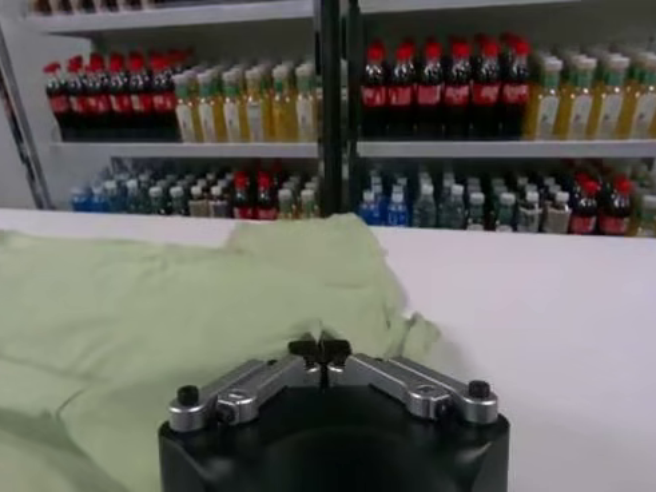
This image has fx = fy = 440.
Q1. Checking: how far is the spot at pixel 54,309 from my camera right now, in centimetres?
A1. 41.5cm

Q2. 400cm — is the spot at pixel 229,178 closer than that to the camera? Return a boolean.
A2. true

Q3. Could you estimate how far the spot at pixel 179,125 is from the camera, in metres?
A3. 1.300m

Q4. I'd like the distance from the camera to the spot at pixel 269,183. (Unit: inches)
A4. 52.8in

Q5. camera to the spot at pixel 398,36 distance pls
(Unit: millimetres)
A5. 1380mm

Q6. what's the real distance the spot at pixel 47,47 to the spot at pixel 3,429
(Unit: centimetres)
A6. 212.3cm

